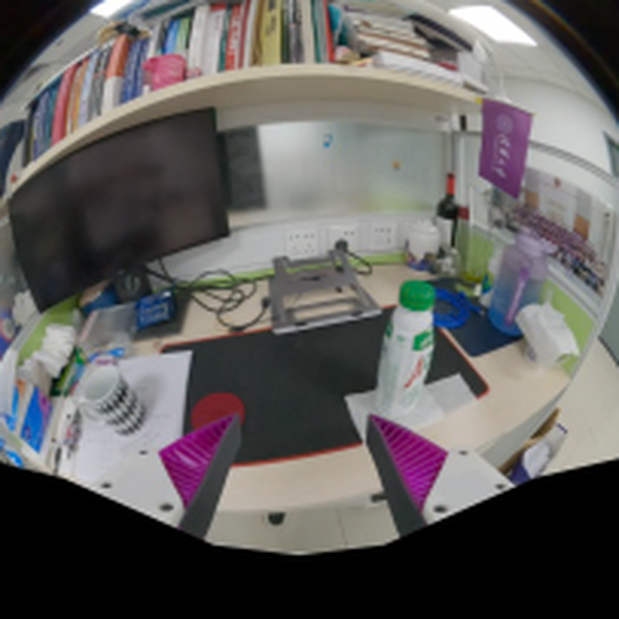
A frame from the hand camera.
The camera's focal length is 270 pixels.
The estimated distance from the pale wooden counter at [507, 410] to the large black monitor at [120, 199] is 83.4 cm.
From the look of it, the green cap at [419, 297] is 25.2 cm from the camera.
The range from the camera to the long white shelf at [263, 96] is 41.1 cm.
